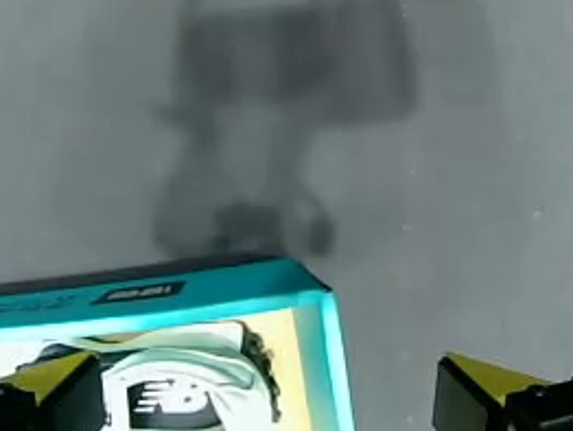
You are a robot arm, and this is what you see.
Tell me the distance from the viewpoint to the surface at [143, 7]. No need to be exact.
approximately 0.35 m
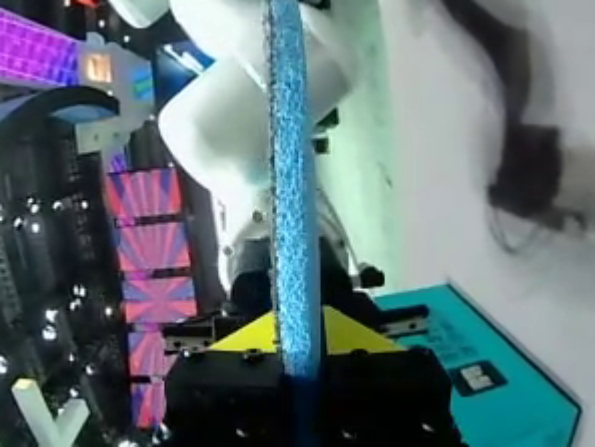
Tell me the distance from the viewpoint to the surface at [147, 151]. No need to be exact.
approximately 6.68 m
